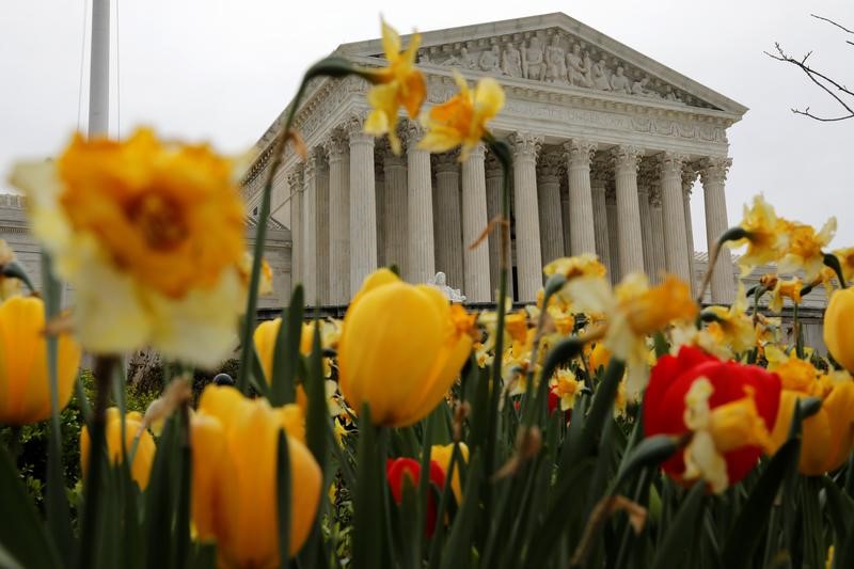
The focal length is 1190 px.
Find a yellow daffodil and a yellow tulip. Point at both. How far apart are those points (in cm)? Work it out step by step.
Yellow daffodil: at (144, 242), depth ≈ 41.5 cm
Yellow tulip: at (248, 477), depth ≈ 42.9 cm
Difference across the image ≈ 9.1 cm
Depth difference = 42.9 - 41.5 = 1.4 cm
Total distance = √(difference across the image² + depth difference²) = √(9.1² + 1.4²) = 9.2 cm
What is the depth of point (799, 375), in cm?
46.0
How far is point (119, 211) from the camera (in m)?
0.415
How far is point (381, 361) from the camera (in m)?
0.441
